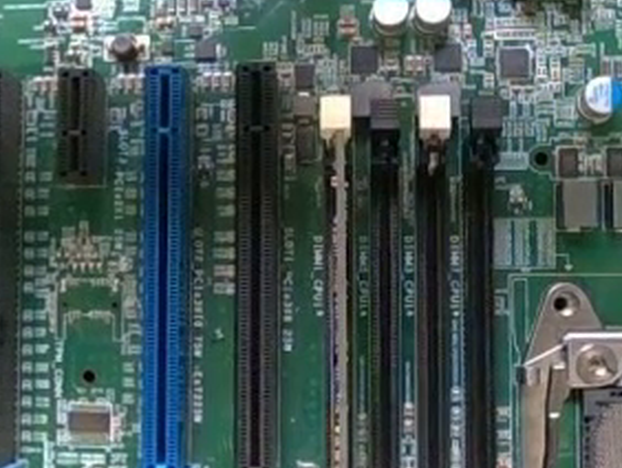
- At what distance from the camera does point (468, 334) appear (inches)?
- approx. 7.6 in
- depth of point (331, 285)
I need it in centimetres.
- approx. 19.4 cm
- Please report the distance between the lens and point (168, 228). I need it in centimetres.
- approx. 19.5 cm
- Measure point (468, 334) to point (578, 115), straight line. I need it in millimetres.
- approx. 54 mm
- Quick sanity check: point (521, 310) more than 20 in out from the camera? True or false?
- false
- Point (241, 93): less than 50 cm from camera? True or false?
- true
